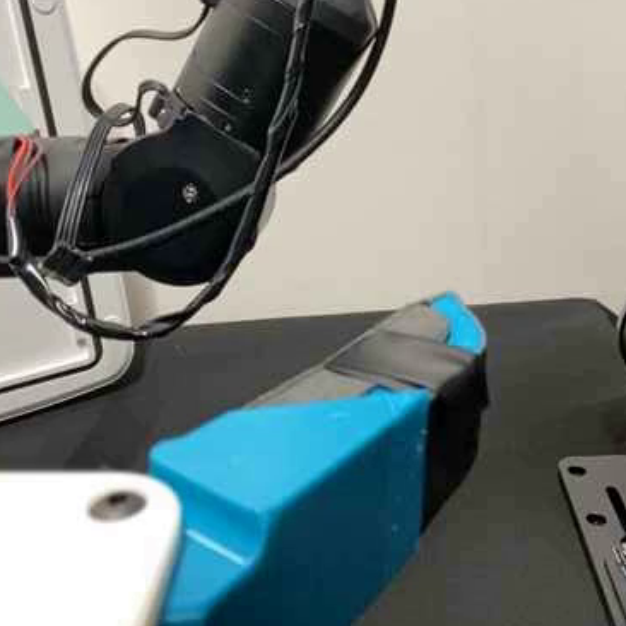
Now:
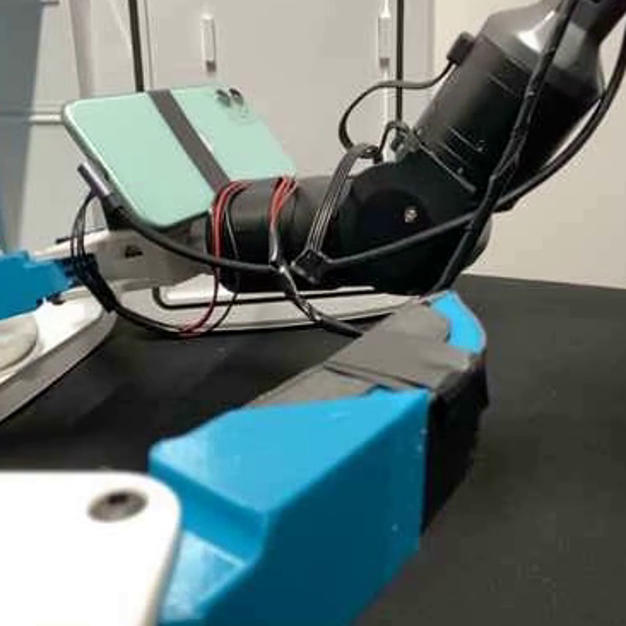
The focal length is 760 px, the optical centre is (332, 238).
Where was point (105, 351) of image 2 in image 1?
out of view
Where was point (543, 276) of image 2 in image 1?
[267, 312]
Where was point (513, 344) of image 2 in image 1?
[222, 398]
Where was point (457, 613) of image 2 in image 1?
out of view
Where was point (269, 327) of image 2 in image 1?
out of view
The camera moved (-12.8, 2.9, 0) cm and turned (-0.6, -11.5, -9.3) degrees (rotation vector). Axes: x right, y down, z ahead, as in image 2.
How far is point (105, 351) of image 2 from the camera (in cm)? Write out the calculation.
Match in image 1: out of view, so can't triangulate
Estimated depth ~ 60.3 cm
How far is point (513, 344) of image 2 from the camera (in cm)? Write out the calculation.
Match in image 1: (222, 398)
Lens distortion: small
Corrected for the turn = (222, 398) rotated by (0.6, 11.5, 9.3) degrees = (351, 381)
Shift in x = 351 - 513 = -162 px
Pixels from centre = 351 - 332 = 19 px
Depth = (focal length * move right - pixels from centre * move ahead) / shift = (760 * (-12.8) - 19 * 0) / (-162) = (-9728 - 0) / (-162) = -9728 / (-162) = 60.0 cm
